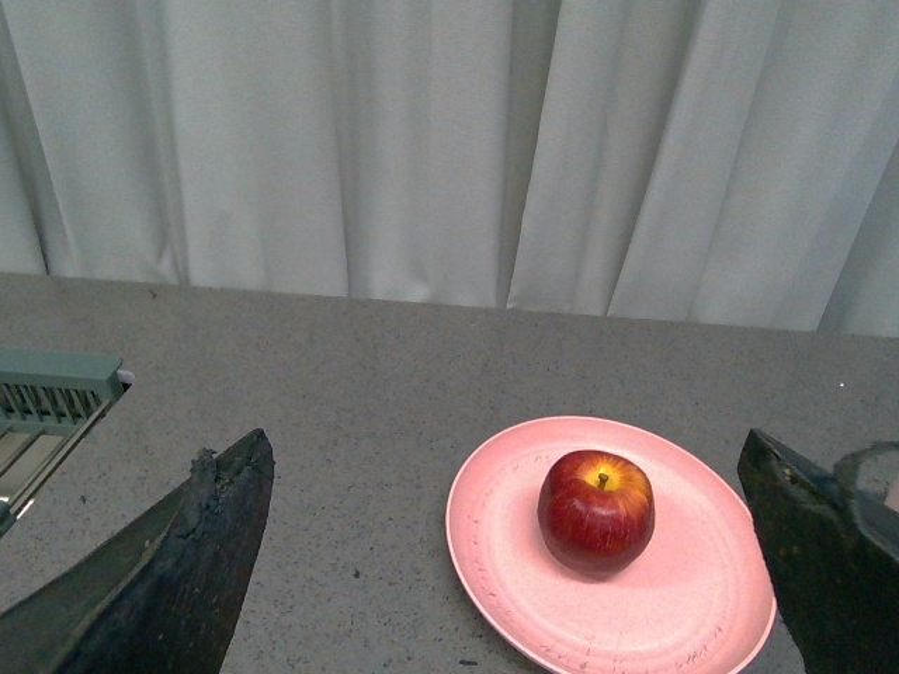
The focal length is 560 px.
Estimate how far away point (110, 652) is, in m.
0.059
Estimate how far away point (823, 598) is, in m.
0.079
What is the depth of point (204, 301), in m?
0.692
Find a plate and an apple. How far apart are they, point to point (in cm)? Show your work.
Plate: pixel (691, 607), depth ≈ 37.1 cm
Apple: pixel (597, 504), depth ≈ 35.6 cm
Gap in the image plane ≈ 10.0 cm
Depth gap = 37.1 - 35.6 = 1.5 cm
Total distance = √(gap in the image plane² + depth gap²) = √(10.0² + 1.5²) = 10.1 cm
